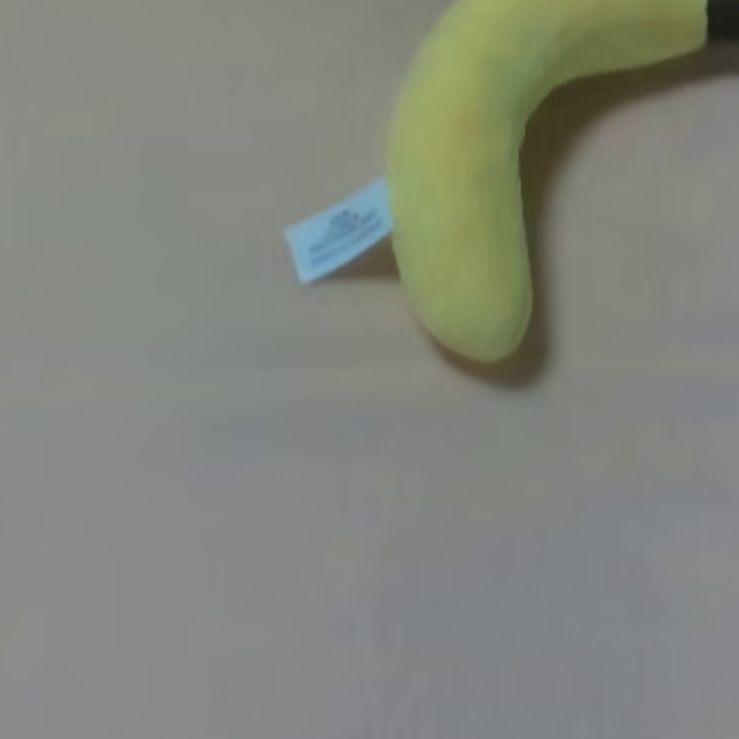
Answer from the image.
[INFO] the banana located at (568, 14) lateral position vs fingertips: right 7.6 cm
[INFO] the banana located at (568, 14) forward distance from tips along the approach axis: 35.2 cm
